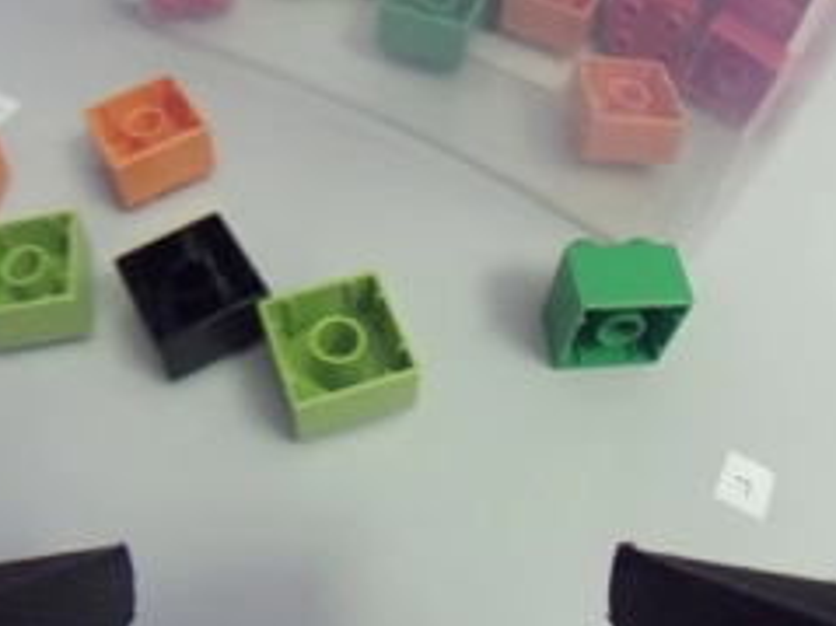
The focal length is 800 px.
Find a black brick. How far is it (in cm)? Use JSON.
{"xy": [194, 285], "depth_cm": 20.6}
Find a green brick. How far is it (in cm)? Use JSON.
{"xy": [620, 299], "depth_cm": 19.0}
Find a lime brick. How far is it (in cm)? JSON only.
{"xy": [337, 351], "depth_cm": 20.2}
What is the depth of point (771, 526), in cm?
19.3
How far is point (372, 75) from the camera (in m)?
0.24
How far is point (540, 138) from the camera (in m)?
0.22
